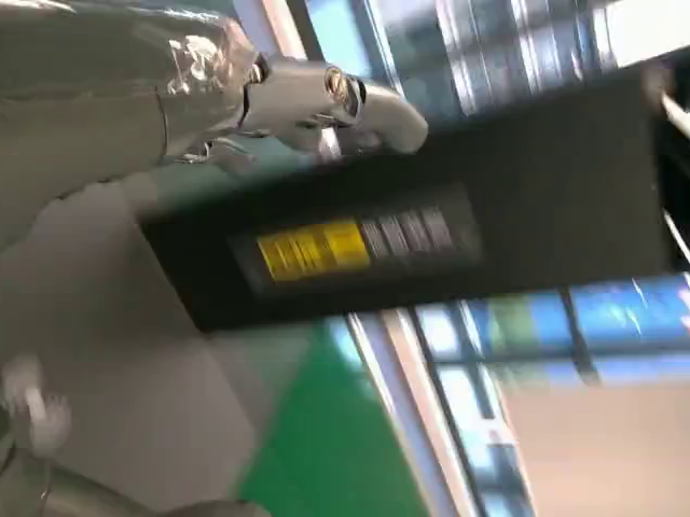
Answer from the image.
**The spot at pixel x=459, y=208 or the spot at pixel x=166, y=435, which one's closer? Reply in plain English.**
Comparing the spot at pixel x=166, y=435 and the spot at pixel x=459, y=208, the smaller distance from the camera belongs to the spot at pixel x=459, y=208.

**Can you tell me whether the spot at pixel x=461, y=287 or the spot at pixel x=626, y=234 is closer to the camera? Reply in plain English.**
Comparing how far the spot at pixel x=461, y=287 and the spot at pixel x=626, y=234 are from the camera, the nearer is the spot at pixel x=626, y=234.

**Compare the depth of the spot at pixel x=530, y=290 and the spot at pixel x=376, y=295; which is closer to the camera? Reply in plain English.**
Looking at the spot at pixel x=530, y=290 and the spot at pixel x=376, y=295, the camera sits closer to the spot at pixel x=530, y=290.

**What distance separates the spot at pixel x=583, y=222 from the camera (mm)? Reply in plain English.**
The distance between the lens and the spot at pixel x=583, y=222 is 283 millimetres.

